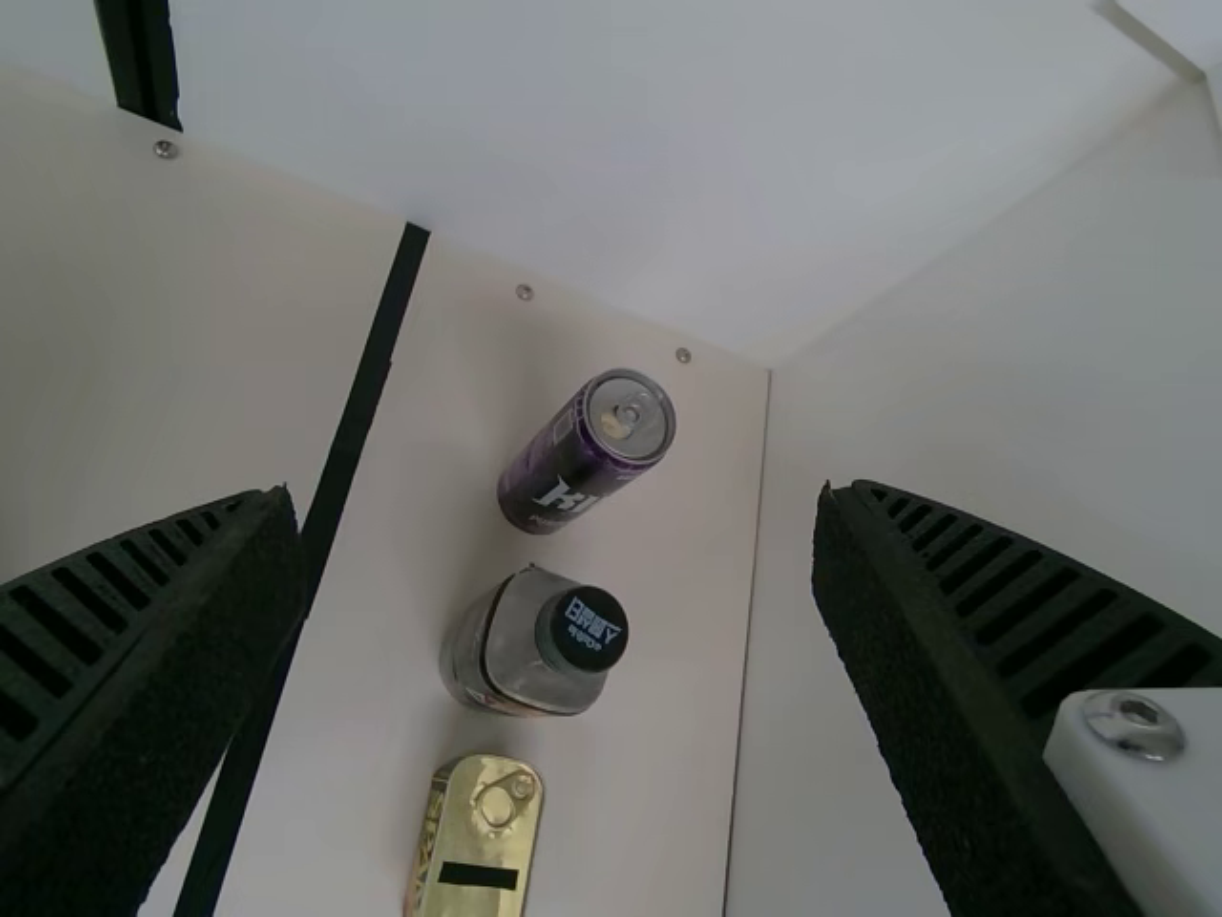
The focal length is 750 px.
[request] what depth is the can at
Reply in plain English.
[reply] It's about 39 cm away.
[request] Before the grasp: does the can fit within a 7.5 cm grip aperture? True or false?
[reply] true
